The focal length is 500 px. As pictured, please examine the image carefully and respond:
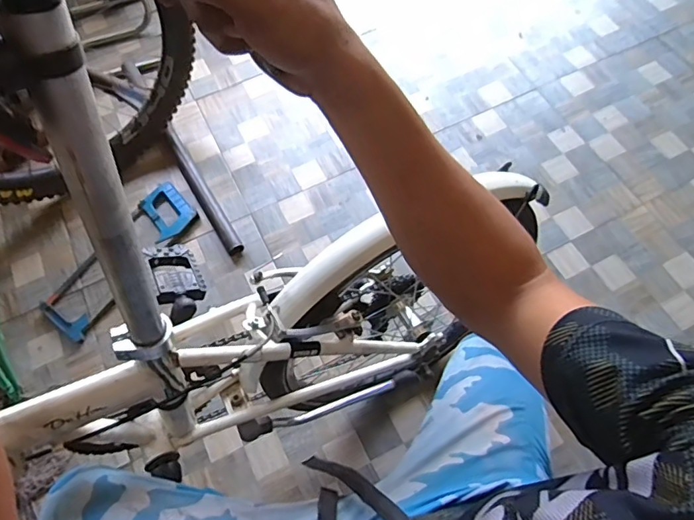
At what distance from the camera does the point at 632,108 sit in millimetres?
1217

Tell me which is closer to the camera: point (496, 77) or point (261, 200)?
point (261, 200)

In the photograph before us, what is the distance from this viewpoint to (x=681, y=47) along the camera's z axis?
130.8 cm

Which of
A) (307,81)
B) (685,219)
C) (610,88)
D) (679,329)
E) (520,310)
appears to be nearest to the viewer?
(307,81)

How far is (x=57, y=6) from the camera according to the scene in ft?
0.858

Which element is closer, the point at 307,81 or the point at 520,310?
the point at 307,81

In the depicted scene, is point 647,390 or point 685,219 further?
point 685,219

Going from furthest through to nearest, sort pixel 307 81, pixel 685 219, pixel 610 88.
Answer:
pixel 610 88
pixel 685 219
pixel 307 81

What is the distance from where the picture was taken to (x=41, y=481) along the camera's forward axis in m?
0.887

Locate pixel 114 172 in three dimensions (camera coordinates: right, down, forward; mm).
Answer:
(-162, -61, 346)

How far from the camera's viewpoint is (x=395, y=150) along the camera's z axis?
344 mm

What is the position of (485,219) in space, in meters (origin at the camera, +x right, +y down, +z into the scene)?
(0.103, -0.030, 0.371)

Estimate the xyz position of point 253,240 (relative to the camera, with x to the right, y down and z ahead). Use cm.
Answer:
(-20.6, -4.3, 110.6)

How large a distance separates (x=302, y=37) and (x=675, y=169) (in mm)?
1150

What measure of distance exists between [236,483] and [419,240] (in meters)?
0.701

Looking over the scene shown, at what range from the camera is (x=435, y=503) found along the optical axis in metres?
0.570

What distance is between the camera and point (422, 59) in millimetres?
1351

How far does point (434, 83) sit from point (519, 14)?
0.339m

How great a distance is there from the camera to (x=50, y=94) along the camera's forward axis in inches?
11.24

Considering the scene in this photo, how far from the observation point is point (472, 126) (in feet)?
3.983

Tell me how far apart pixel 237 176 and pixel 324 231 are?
0.265 m

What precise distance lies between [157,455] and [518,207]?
56.4 centimetres

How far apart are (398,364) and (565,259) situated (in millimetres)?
526
